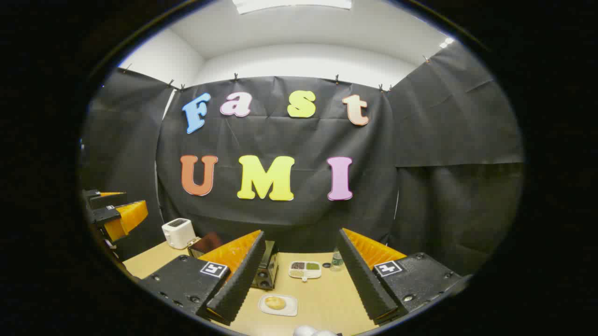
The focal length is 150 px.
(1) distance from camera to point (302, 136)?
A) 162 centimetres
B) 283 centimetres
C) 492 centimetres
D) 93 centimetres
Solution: D)
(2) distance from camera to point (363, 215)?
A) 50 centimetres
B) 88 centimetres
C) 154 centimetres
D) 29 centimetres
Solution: B)
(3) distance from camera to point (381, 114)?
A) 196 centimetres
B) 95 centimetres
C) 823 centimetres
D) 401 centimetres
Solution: B)
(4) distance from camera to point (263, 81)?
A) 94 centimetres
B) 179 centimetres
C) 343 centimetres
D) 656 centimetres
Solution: A)
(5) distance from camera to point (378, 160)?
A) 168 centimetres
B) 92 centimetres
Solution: B)
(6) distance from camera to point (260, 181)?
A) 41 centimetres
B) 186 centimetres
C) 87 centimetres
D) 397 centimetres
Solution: C)
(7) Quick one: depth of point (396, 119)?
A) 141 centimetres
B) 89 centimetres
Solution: B)
